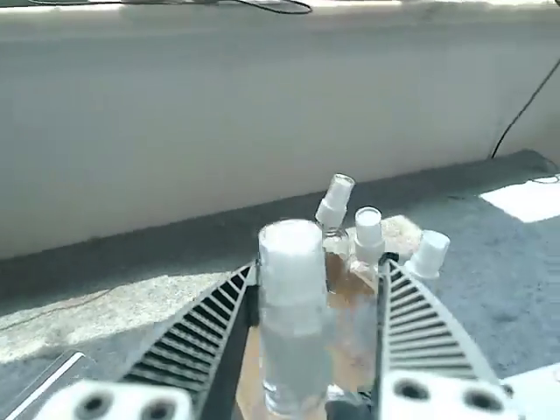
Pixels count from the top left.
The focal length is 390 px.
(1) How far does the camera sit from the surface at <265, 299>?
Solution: 123 millimetres
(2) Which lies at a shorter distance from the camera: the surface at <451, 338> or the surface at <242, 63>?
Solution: The surface at <451, 338>
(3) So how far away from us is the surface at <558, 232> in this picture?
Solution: 509 millimetres
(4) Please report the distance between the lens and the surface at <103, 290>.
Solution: 439 millimetres
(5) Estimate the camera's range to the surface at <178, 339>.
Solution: 94 millimetres
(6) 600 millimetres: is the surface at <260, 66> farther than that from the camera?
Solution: No
